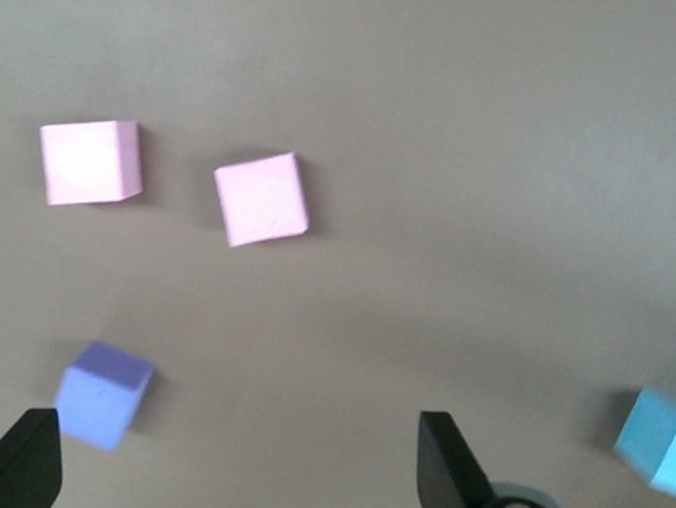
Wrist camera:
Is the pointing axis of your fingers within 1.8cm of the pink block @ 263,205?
no
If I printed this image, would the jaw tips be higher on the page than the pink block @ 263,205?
no
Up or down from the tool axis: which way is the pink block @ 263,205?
up
